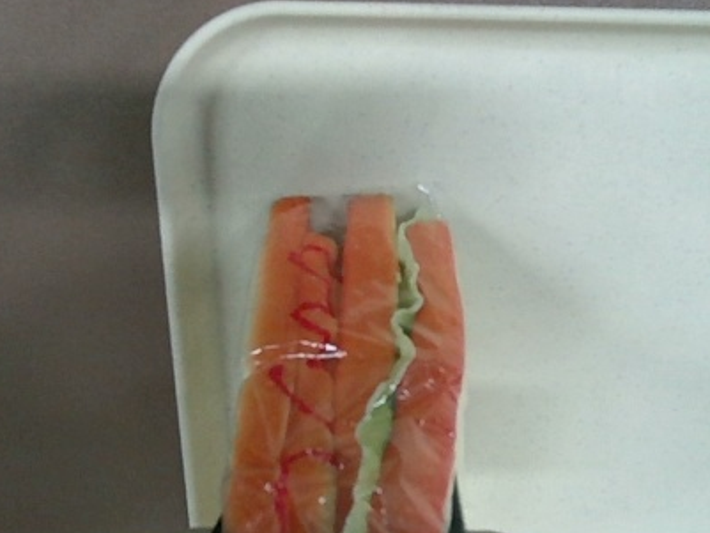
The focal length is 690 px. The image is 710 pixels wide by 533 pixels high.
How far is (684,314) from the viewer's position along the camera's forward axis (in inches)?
7.44

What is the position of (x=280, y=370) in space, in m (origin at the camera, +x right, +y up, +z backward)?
(-0.015, -0.021, -0.141)

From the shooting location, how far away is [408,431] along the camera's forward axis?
0.13 meters

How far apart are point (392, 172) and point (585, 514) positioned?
0.406 feet

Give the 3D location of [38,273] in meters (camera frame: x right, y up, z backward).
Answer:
(-0.093, -0.002, -0.208)

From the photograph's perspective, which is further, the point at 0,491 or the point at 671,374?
the point at 0,491

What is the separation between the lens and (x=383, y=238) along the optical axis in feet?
0.55

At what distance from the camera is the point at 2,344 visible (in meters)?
0.22

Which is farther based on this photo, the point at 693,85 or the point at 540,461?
the point at 540,461

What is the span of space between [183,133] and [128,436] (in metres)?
0.10

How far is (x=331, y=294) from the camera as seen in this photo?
0.516ft

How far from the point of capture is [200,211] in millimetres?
193

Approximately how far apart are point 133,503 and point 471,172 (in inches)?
6.04

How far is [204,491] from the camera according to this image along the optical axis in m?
0.21

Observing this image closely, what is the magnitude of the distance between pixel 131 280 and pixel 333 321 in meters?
0.08

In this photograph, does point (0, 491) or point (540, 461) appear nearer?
point (540, 461)

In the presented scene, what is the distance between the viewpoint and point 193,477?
212mm

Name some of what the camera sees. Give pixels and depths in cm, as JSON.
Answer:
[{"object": "sandwich", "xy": [347, 429], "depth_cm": 13.1}, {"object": "cream tray", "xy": [684, 287], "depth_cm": 18.7}]
